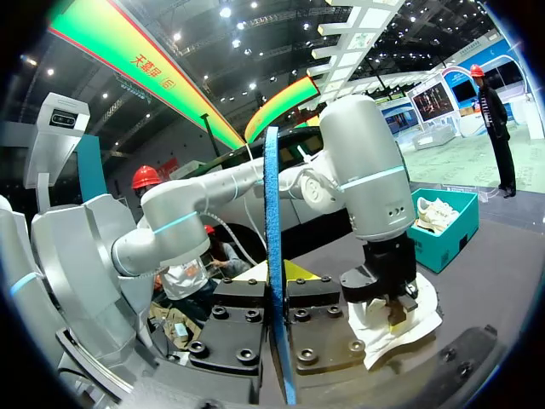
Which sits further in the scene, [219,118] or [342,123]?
[219,118]

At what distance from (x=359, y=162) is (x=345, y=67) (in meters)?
8.04

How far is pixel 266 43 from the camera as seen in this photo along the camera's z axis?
13.812ft

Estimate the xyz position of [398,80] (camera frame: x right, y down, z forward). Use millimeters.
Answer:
(5787, -5498, 5791)

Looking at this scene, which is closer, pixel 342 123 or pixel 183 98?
pixel 342 123

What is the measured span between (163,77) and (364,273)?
20.325 ft

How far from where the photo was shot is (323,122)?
0.22m

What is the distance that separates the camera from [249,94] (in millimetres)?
6193

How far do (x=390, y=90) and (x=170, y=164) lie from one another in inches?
403.06

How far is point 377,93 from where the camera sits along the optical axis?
6.45 meters

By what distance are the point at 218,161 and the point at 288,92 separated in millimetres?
4758

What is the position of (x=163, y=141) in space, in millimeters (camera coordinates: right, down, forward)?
(-4592, -2239, 6053)

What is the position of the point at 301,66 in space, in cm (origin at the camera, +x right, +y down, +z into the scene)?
(94.7, -499.9, 559.5)

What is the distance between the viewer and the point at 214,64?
432.2 cm

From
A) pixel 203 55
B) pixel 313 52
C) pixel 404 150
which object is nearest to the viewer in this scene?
pixel 203 55

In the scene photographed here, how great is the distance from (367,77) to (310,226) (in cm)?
780.5

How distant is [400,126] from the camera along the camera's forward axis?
5896 millimetres

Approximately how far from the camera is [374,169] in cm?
18.4

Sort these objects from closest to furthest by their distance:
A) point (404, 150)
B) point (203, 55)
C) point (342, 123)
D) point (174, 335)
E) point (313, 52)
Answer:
point (342, 123) → point (174, 335) → point (203, 55) → point (313, 52) → point (404, 150)

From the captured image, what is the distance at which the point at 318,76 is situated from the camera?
6.12 metres

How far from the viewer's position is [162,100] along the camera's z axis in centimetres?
443.7

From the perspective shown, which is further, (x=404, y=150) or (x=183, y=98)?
(x=404, y=150)

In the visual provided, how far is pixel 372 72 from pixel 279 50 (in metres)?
4.54
